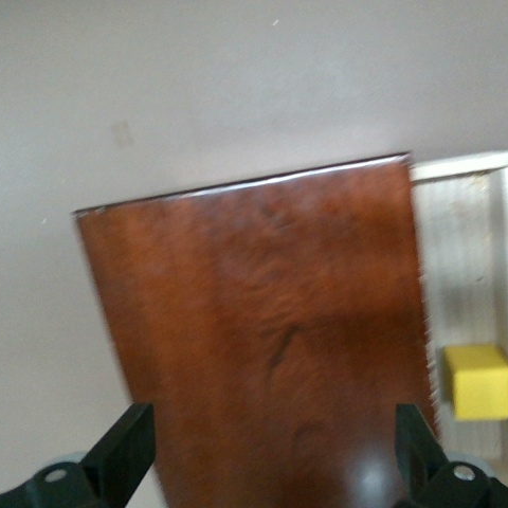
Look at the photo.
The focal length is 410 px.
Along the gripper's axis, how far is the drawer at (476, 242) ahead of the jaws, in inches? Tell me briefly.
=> Estimated 8.5 inches.
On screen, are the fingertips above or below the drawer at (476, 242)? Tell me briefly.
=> In the picture, the fingertips are below the drawer at (476, 242).
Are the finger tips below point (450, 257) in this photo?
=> Yes.
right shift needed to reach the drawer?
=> Yes.
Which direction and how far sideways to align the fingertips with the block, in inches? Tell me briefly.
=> About 6.4 inches right, I think.
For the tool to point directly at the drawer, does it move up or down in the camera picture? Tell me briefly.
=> Up, in its own frame.
